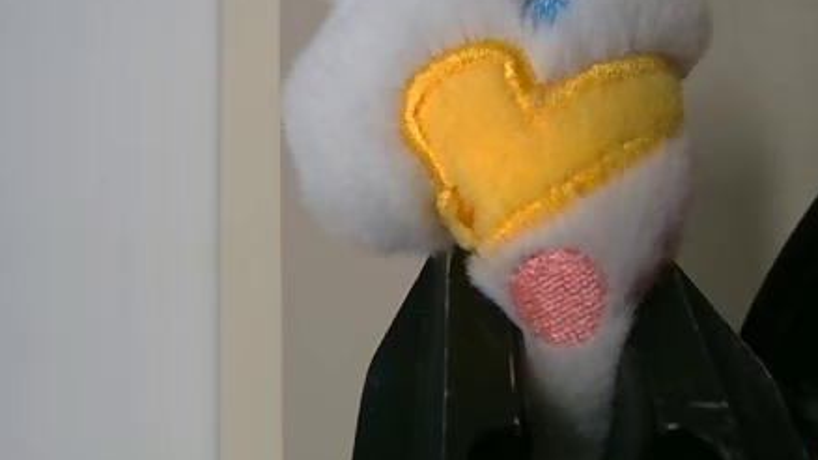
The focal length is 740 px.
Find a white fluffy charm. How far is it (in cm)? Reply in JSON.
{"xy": [501, 77], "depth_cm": 6.8}
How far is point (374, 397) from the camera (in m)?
0.064
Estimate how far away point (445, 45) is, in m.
0.070
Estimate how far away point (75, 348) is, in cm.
55.6
